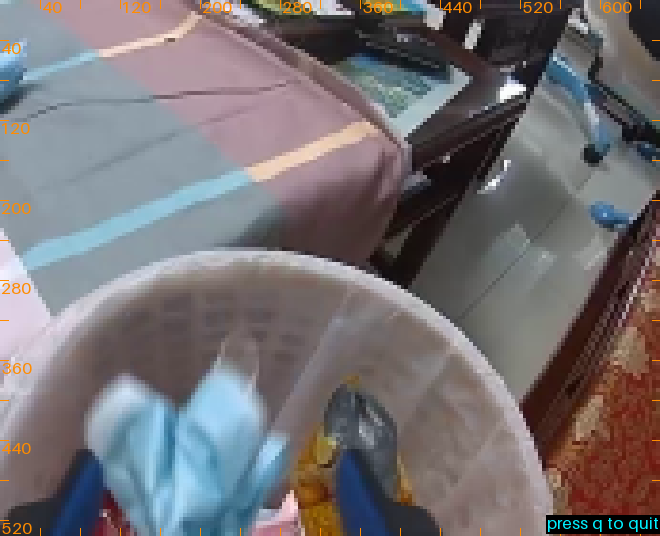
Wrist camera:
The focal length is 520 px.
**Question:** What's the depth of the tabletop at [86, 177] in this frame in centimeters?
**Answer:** 30.4

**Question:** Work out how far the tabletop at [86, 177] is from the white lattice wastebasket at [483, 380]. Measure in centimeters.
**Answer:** 26.9

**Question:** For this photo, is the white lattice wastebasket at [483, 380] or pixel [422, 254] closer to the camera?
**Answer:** white lattice wastebasket at [483, 380]

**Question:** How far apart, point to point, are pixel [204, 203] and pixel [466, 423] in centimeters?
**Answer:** 20.4

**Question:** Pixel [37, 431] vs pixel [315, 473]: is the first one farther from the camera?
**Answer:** Nope.

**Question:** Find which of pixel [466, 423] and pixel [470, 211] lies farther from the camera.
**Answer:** pixel [470, 211]

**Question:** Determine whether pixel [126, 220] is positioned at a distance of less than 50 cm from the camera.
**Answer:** Yep.

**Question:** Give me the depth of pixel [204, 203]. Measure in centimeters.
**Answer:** 31.4

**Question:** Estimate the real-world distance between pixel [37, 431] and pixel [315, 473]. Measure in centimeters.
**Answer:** 16.1

